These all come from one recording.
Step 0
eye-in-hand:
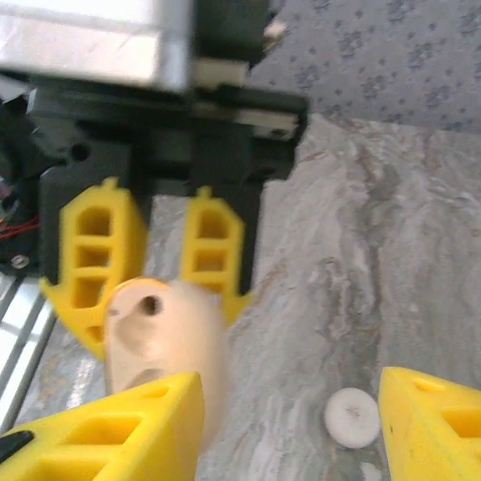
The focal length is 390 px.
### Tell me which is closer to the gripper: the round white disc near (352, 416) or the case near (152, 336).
Of the round white disc near (352, 416) and the case near (152, 336), the manipulator's fingertips sit nearer to the case.

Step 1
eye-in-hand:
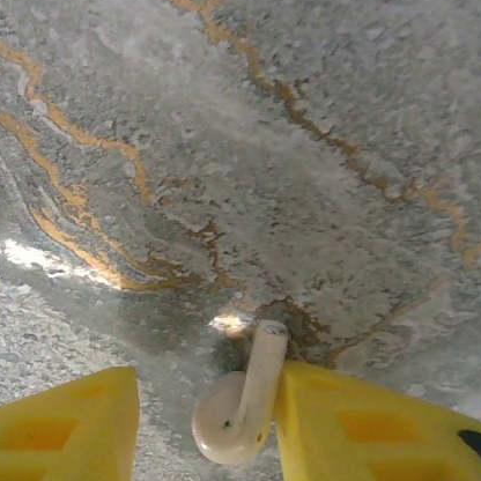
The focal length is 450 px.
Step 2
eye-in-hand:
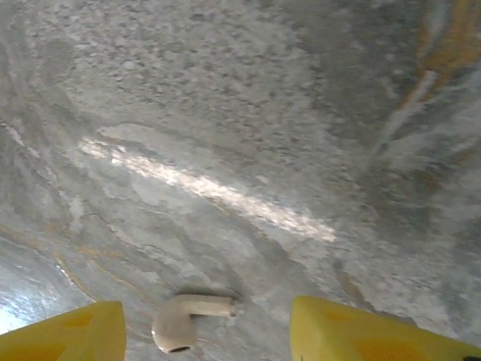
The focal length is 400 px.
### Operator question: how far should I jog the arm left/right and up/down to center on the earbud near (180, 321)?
To line the gripper up with the earbud near (180, 321), it should move 1 centimeter to the left and 4 centimeters down.

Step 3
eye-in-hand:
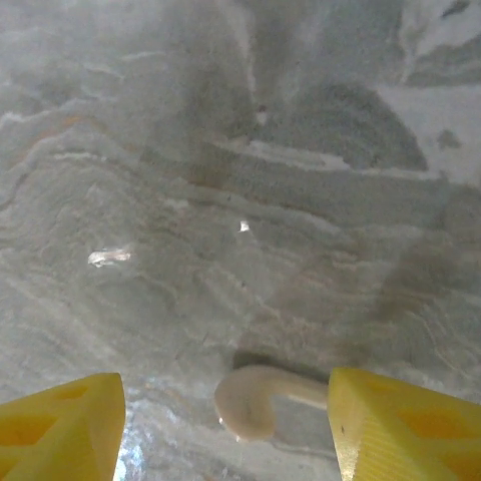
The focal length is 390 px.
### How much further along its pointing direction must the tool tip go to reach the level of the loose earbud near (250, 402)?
Moving straight along its axis, the tool tip reaches the level of the loose earbud near (250, 402) after 1 centimeter.

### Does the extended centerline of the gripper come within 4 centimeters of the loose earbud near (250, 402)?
Yes.

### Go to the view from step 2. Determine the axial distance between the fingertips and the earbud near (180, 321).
Depth-wise, along the approach, the earbud near (180, 321) lies in front of the fingers by 3 centimeters.

